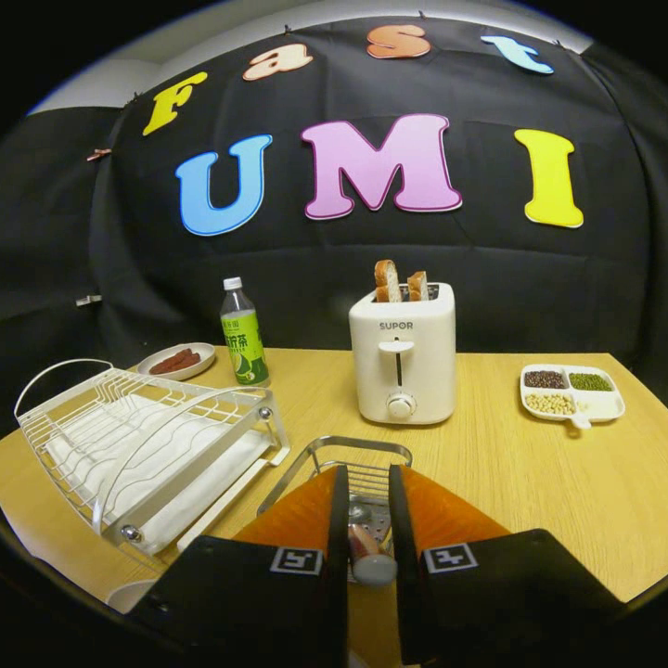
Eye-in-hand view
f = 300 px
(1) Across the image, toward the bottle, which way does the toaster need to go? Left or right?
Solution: left
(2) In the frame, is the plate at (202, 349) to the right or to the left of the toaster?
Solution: left
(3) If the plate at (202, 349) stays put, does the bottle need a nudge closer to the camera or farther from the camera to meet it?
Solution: farther
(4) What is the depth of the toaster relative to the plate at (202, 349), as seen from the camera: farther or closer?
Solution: closer
